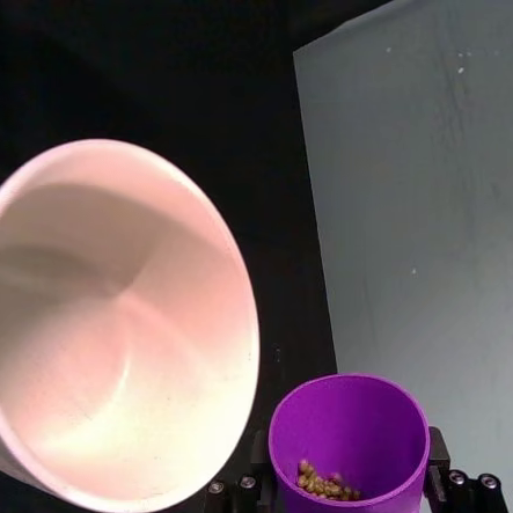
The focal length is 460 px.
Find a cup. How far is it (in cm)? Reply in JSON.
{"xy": [102, 321], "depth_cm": 22.6}
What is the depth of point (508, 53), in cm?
72.6
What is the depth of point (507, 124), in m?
0.718
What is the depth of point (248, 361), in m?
0.221
